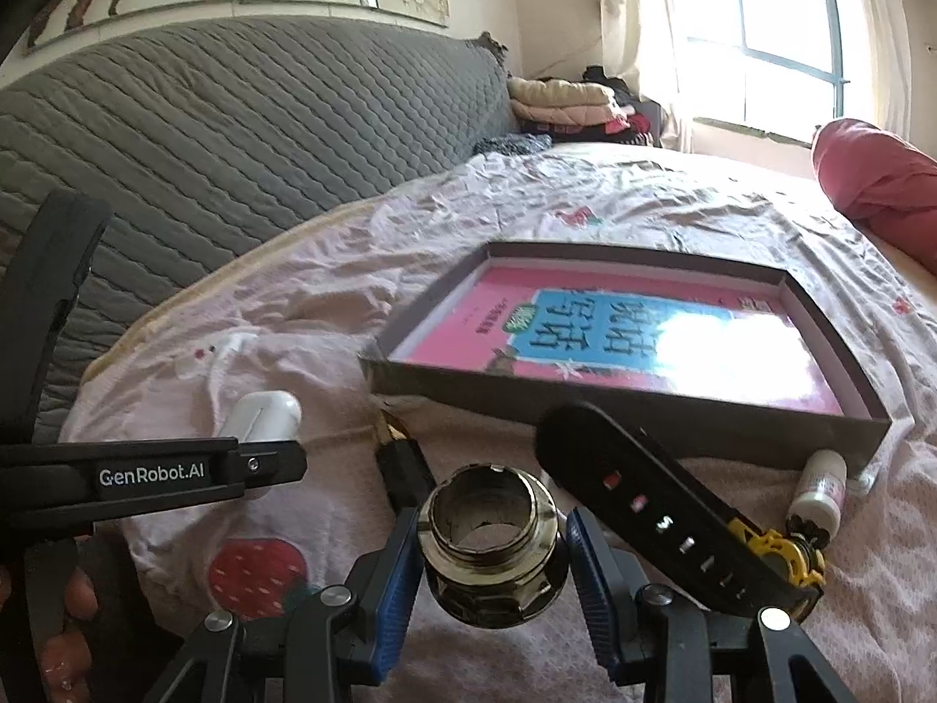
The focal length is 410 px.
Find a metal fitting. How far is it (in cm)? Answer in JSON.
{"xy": [489, 527], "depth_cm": 12.5}
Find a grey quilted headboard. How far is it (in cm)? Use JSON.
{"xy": [221, 133], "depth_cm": 45.8}
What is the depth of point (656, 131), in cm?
194.8
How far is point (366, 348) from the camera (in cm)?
23.0
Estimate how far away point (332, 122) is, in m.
0.68
